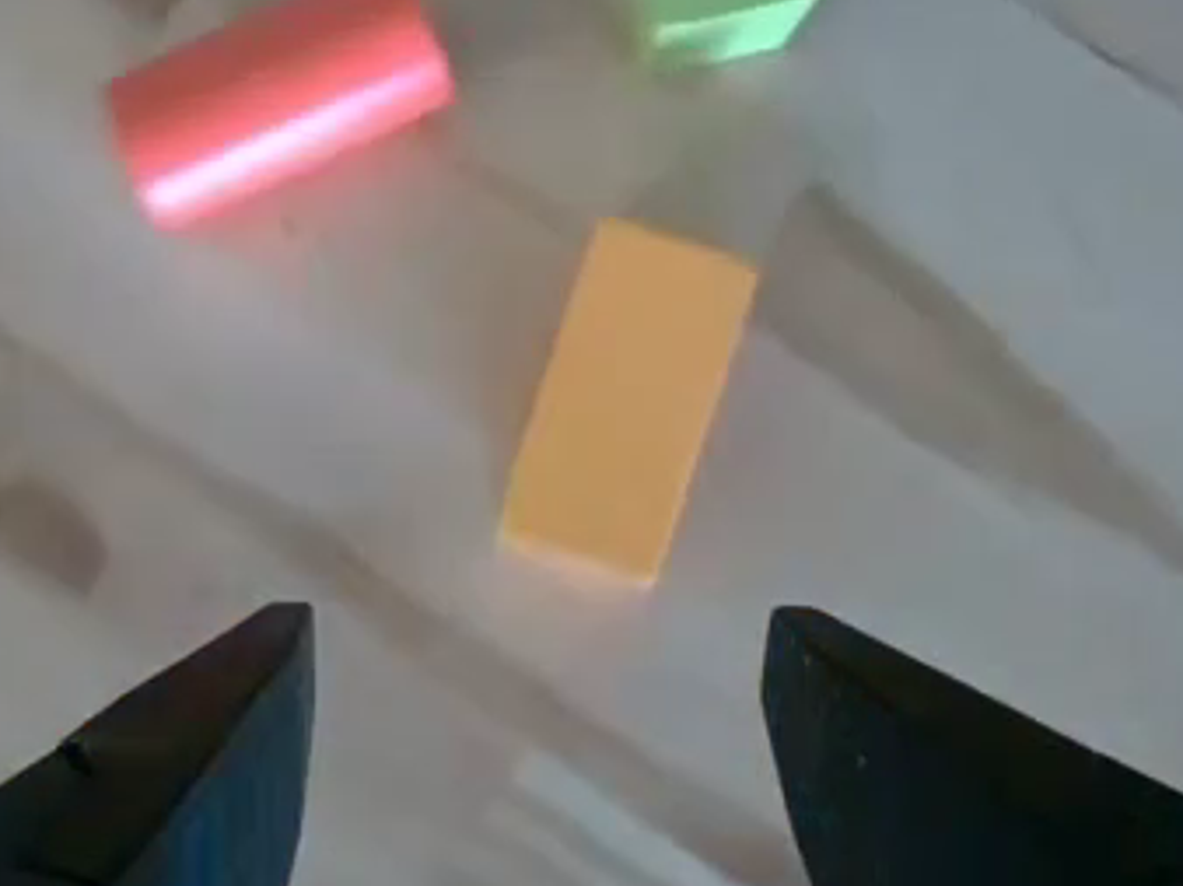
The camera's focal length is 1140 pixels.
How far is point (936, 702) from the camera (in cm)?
8.4
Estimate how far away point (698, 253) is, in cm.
20.0
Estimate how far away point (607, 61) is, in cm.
22.9
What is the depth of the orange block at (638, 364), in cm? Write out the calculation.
Real size ~ 5.9 cm
Edge pixels: (574, 555), (681, 240)
Size in pixels = sqrt((681 - 574)**2 + (555 - 240)**2) = 333 px
Depth = focal length * real size / size in pixels = 1140 * 5.9 / 333 = 20.2 cm
